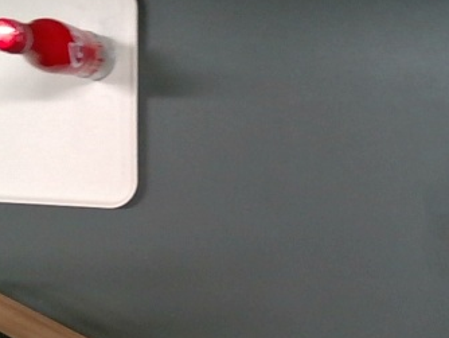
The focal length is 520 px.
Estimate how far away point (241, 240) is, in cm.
62.9
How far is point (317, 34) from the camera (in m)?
0.58
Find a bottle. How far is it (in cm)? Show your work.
Pixel: (51, 45)
Opposite edges: (42, 69), (58, 22)
Size in the image = √((58 − 42)² + (69 − 22)²) = 50 px
Actual size ≈ 4.8 cm
Depth = focal length × actual size ÷ size in the image = 520 × 4.8 ÷ 50 = 49.9 cm
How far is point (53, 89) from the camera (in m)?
0.62
